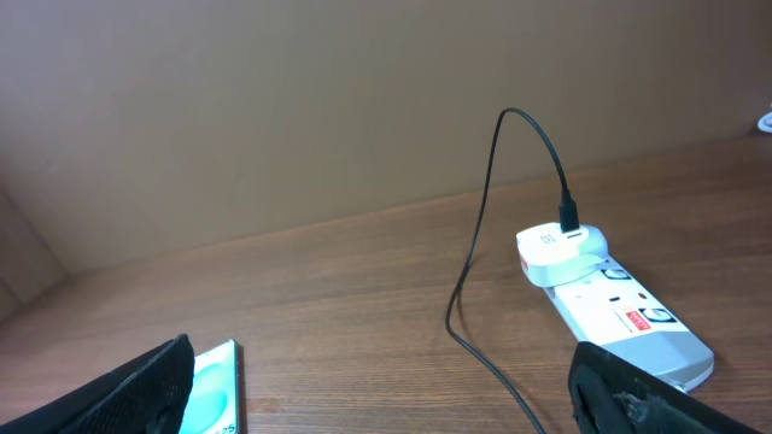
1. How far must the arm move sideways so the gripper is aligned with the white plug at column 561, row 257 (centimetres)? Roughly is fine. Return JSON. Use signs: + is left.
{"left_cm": -15}
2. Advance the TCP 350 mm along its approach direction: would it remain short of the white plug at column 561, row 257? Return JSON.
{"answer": false}
